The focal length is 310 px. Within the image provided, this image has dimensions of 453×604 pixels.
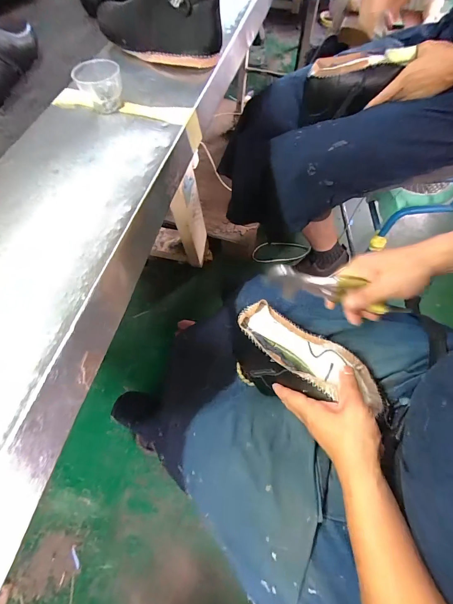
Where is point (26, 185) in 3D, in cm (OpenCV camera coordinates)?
(-25.3, -15.0, 40.0)

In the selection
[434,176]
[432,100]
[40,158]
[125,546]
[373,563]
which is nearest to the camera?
[373,563]

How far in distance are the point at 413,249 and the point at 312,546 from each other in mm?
343

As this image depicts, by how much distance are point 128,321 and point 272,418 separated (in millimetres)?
664

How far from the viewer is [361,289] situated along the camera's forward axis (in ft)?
1.208

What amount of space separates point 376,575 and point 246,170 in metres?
0.791

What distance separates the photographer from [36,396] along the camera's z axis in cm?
29.5

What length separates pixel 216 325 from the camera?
1.894ft

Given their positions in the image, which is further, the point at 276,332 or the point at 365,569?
the point at 276,332

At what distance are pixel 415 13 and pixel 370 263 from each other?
3.556ft

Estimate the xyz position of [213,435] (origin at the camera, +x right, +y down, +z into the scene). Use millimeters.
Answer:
(-15, 177, 436)

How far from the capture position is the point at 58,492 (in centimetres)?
85.1

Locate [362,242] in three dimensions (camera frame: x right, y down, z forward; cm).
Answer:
(53.9, -23.8, 116.9)

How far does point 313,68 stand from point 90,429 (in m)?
1.029

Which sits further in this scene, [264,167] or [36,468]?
[264,167]

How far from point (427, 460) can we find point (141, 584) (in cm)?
78.5

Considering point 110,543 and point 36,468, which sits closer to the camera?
point 36,468

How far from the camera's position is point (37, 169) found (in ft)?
1.346

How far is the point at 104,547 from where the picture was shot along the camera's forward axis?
782mm

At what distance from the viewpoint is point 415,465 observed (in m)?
0.292

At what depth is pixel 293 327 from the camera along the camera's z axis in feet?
1.458

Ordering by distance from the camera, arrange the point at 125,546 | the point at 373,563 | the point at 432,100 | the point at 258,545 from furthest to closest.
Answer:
1. the point at 125,546
2. the point at 432,100
3. the point at 258,545
4. the point at 373,563

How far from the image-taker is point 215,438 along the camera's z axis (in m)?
0.433
